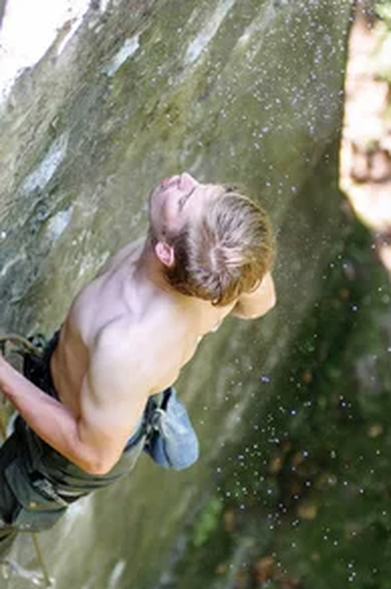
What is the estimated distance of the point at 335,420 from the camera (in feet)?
22.2

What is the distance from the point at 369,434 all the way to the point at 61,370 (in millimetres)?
3779

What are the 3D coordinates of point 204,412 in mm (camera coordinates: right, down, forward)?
(44, 567, 5951)

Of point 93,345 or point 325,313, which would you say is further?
point 325,313

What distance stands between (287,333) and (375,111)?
1.28 m

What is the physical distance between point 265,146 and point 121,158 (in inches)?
60.0

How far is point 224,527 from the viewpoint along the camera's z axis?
6.83 metres

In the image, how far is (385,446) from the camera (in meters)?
6.70

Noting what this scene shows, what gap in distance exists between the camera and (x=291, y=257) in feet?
20.0

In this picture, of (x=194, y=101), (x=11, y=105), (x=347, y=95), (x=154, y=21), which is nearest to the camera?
(x=11, y=105)

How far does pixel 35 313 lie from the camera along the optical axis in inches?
148

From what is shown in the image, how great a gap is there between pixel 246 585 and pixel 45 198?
3.92 meters

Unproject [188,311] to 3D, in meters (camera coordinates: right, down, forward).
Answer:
(-0.02, 0.04, 3.13)

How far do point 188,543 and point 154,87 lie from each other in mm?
3564

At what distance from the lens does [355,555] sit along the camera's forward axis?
21.9 ft

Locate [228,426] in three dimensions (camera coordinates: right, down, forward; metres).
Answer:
(0.17, 0.68, 6.40)

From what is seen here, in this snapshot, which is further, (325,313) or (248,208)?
(325,313)

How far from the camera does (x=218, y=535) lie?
6828 mm

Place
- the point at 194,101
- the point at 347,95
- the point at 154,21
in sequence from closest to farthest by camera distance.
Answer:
the point at 154,21
the point at 194,101
the point at 347,95

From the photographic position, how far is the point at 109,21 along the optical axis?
3.22 meters

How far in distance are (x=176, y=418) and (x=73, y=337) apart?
543 millimetres

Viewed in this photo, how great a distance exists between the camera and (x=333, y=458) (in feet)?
22.2

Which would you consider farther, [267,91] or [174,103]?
[267,91]
